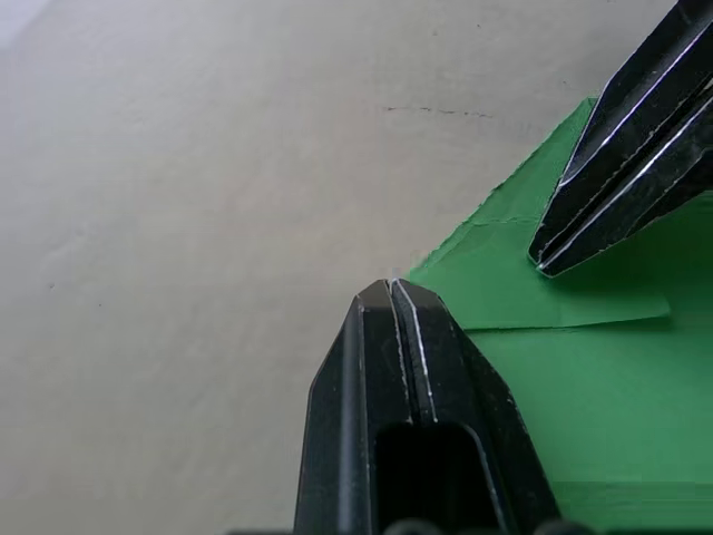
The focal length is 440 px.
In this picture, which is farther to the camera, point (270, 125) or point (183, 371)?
point (270, 125)

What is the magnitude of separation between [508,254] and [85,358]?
10.2 cm

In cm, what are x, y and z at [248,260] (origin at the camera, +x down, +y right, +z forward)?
(-0.1, -2.7, 10.9)

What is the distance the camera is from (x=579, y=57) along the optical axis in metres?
0.14

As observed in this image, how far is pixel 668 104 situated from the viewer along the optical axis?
86 mm

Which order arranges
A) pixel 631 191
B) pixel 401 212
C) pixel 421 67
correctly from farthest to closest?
pixel 421 67 → pixel 401 212 → pixel 631 191

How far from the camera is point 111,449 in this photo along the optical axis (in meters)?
0.09

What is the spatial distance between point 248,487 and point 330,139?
0.296ft

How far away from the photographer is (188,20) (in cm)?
15.4

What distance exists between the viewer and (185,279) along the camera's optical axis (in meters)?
0.11

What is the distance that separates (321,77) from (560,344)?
10.4 centimetres

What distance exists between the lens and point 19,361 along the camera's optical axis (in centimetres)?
9.7

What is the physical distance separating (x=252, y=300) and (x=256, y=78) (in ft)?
0.25

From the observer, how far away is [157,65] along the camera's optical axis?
0.469ft

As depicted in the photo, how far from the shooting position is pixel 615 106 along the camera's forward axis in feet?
0.30

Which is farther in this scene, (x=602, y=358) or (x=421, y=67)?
(x=421, y=67)

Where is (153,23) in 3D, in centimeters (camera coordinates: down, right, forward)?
(-8.6, -7.2, 15.4)

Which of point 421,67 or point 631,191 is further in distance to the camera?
point 421,67

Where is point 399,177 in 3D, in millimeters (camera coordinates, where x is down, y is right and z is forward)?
(-24, 12, 119)

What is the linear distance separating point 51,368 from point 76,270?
0.03m

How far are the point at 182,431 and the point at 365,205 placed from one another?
6.8 centimetres

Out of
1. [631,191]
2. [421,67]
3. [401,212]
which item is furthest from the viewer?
[421,67]

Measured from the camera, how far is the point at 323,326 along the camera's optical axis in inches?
3.95
